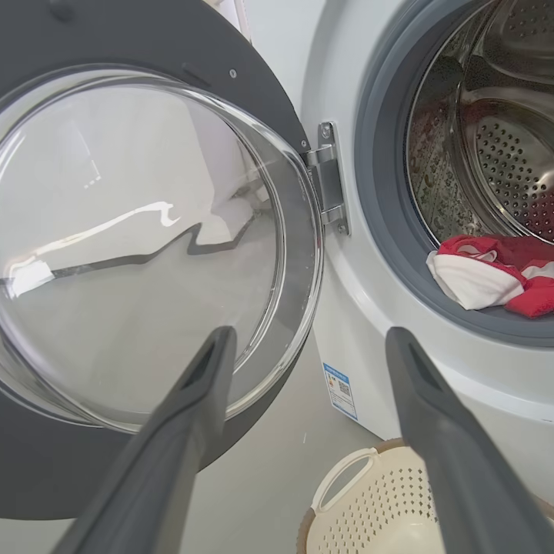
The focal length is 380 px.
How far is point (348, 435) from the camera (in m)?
0.65
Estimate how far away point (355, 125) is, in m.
0.39
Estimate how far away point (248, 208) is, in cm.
39.8
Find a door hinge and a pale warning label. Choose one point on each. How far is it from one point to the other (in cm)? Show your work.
Door hinge: at (321, 156), depth ≈ 43.1 cm
Pale warning label: at (338, 383), depth ≈ 64.1 cm
Difference in the image plane ≈ 32.3 cm
Depth difference = 64.1 - 43.1 = 21.0 cm
Total distance = √(difference in the image plane² + depth difference²) = √(32.3² + 21.0²) = 38.5 cm
